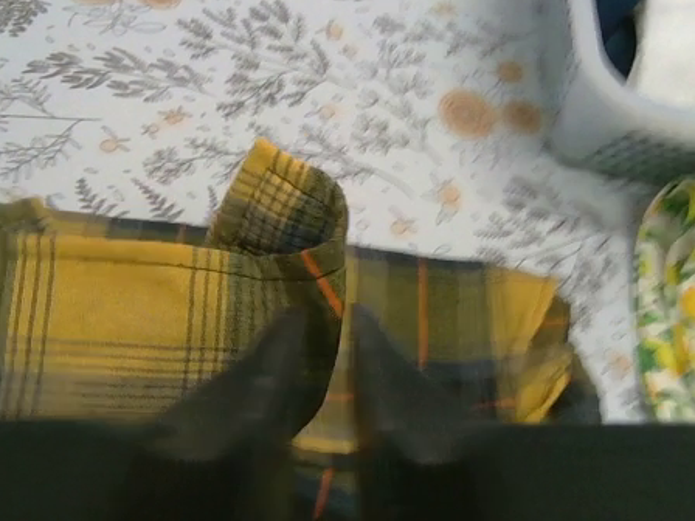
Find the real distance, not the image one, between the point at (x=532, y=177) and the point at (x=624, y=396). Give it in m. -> Around 0.15 m
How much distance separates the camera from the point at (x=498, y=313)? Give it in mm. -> Around 335 mm
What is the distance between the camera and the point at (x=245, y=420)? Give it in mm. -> Around 80 mm
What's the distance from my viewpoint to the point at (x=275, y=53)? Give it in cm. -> Around 40 cm
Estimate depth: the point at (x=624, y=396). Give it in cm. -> Around 36 cm
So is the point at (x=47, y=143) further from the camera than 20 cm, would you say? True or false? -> True
